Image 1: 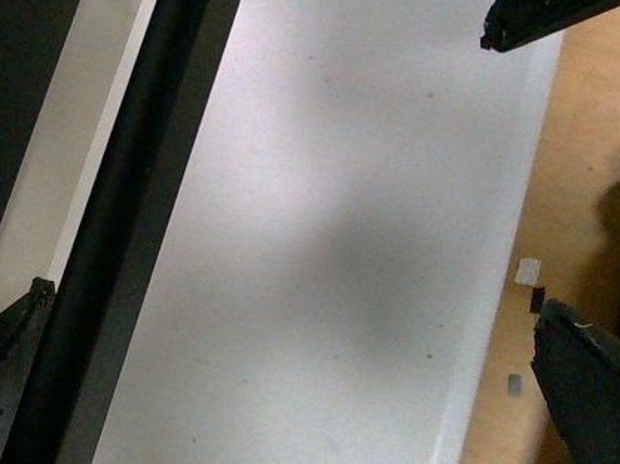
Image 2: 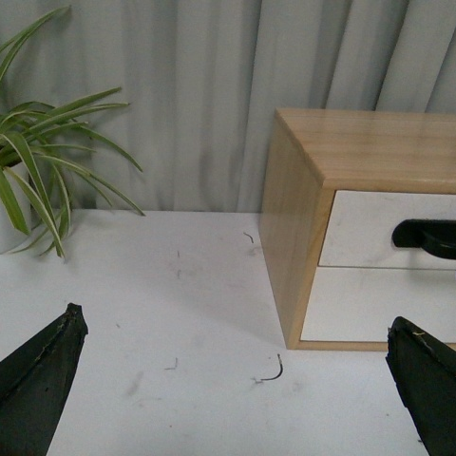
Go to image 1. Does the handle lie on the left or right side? left
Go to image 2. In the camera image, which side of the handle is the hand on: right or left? left
